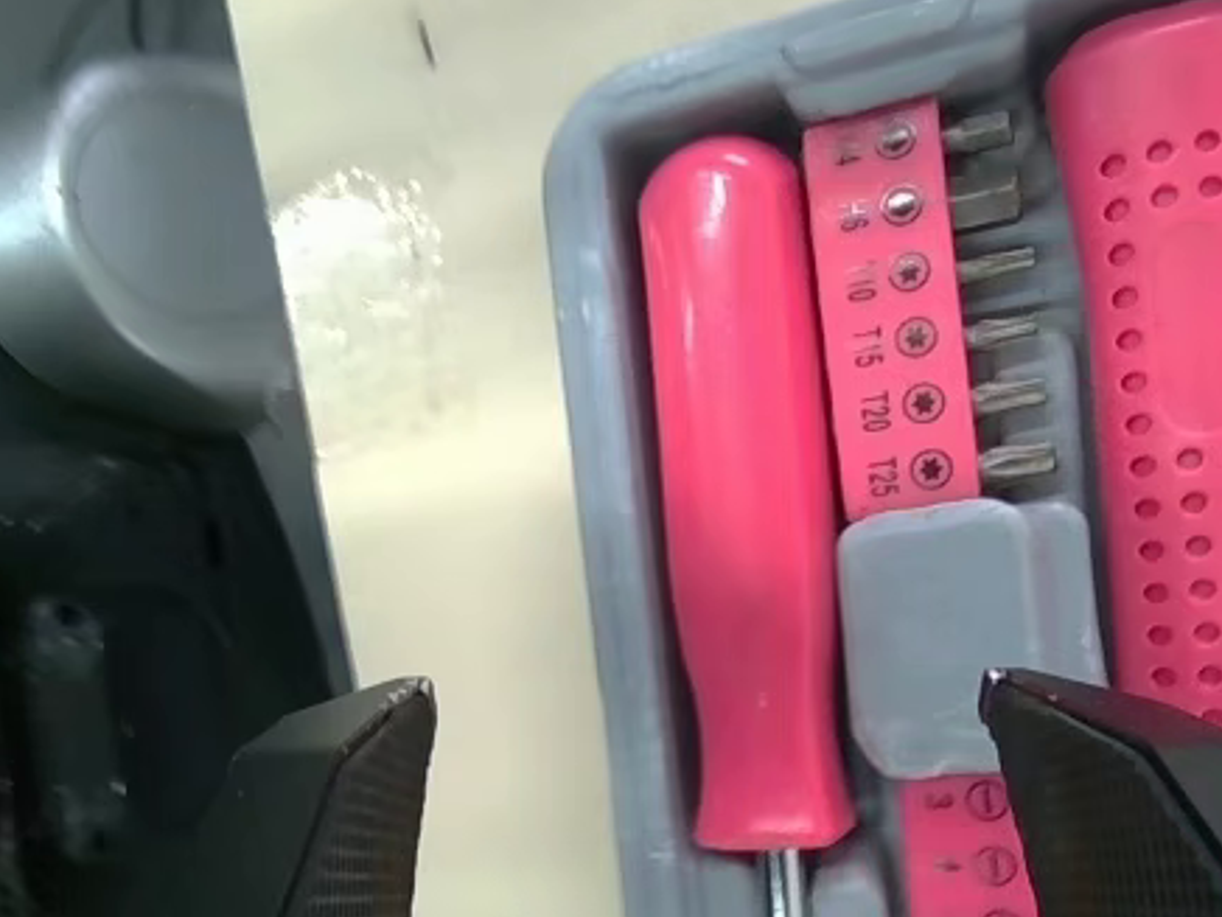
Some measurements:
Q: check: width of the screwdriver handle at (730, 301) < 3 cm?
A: Yes
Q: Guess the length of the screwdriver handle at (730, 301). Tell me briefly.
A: Roughly 8.6 cm.
